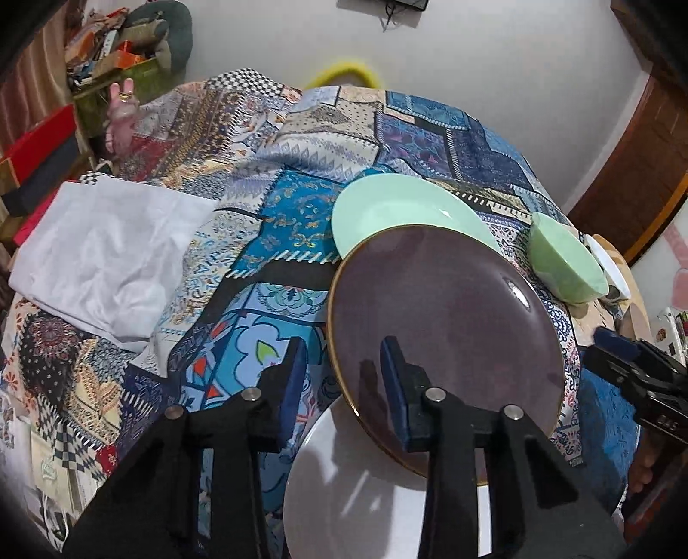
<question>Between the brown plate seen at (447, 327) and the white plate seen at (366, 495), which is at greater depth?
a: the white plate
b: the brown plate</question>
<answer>b</answer>
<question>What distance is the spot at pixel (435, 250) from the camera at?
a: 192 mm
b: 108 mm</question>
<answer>a</answer>
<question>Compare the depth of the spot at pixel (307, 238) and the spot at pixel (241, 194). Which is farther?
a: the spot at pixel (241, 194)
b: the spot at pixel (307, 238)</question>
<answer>a</answer>
